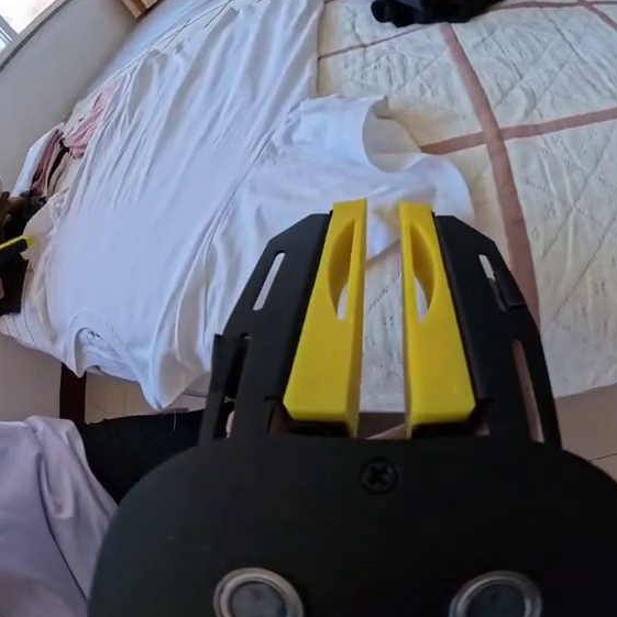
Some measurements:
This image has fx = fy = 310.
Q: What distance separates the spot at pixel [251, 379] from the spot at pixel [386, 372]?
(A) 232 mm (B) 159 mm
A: B
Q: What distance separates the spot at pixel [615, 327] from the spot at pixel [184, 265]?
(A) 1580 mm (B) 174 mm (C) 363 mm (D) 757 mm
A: C
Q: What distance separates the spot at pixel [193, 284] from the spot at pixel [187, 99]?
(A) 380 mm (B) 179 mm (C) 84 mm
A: A
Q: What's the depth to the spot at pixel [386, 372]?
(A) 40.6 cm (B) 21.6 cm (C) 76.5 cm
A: B
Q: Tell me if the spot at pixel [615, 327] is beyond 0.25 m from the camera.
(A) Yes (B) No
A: B
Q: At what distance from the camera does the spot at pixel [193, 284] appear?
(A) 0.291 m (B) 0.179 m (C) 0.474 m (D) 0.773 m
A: A
